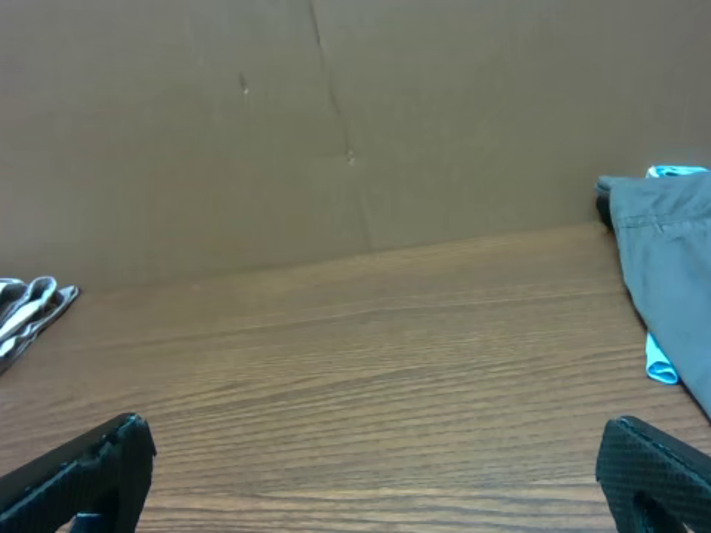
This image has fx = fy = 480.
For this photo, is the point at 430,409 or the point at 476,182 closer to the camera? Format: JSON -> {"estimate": "point at 430,409"}
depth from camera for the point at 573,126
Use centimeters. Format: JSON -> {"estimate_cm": 54.1}
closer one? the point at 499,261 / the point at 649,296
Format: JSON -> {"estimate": "point at 649,296"}
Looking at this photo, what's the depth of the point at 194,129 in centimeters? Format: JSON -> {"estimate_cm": 59.5}
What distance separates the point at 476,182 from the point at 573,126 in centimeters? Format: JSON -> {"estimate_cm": 12.6}
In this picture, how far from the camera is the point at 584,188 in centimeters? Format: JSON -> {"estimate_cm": 57.2}
